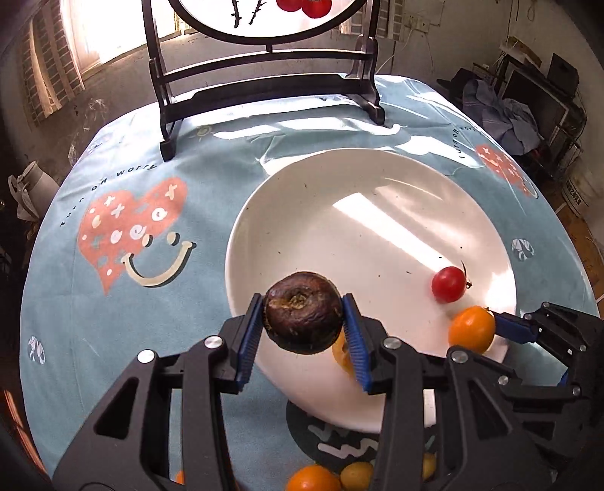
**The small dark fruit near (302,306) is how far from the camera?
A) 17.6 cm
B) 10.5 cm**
B

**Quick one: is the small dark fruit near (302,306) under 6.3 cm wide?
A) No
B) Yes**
B

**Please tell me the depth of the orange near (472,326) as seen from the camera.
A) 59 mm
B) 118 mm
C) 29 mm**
B

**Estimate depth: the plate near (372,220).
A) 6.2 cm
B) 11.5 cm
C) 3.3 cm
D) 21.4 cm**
D

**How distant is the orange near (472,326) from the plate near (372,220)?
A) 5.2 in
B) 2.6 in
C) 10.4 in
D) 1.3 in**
A

